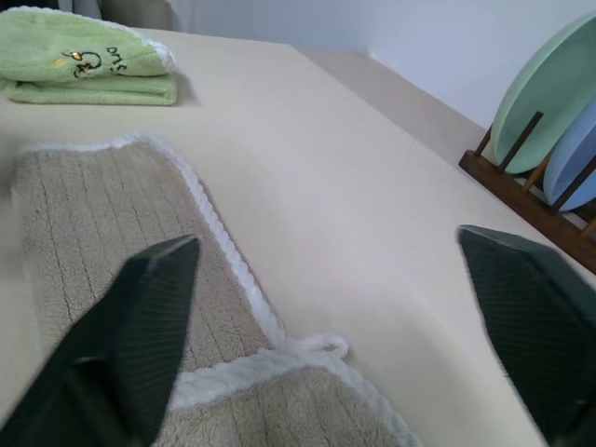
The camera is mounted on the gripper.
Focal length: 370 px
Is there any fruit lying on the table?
No, none is visible.

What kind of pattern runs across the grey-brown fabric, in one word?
Stripes

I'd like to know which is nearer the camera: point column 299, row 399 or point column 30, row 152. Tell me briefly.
Pretty sure it's point column 299, row 399.

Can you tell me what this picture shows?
Two dark gripper fingers reach over a pale tabletop with a grey-brown cloth edged in white, a folded green cloth, and a wooden rack holding plates.

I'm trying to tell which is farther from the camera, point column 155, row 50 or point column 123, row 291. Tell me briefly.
The more distant is point column 155, row 50.

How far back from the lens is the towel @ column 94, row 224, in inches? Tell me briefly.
8.8 inches.

